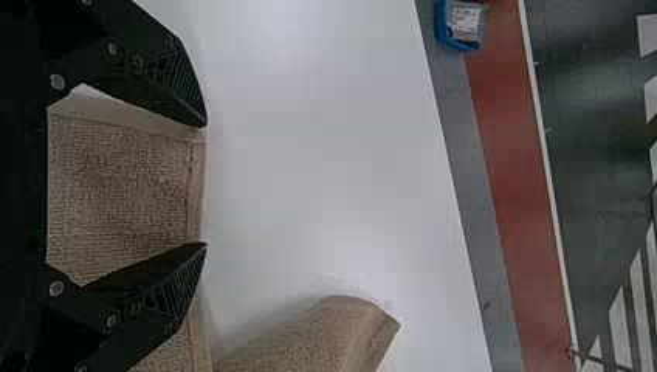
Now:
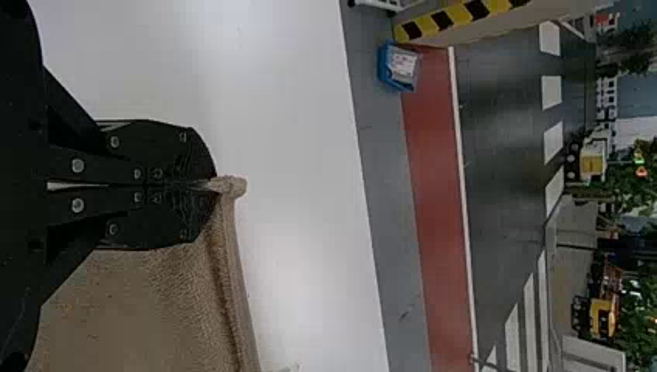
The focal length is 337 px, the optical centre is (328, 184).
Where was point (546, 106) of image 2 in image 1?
[644, 52]
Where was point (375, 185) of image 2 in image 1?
hidden
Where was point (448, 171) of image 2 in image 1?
[527, 139]
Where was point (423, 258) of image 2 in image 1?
[505, 239]
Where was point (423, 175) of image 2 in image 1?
[498, 146]
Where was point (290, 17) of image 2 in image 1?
out of view
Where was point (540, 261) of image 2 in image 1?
[648, 235]
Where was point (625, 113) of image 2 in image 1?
out of view
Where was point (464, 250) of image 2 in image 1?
[552, 228]
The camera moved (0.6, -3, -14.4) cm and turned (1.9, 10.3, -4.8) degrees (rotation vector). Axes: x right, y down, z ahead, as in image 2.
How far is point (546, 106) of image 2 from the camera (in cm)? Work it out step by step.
Match in image 1: (644, 52)
Lens distortion: small
With the camera's turn undone = (644, 52) rotated by (-1.9, -10.3, 4.8) degrees = (551, 102)
Disparity in x = 551 - 546 = 5 px, too small to triangulate
Estimated depth ≈ 573.9 cm
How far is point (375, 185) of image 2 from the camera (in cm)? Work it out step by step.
Match in image 1: hidden, so can't triangulate
Estimated depth ≈ 194.2 cm
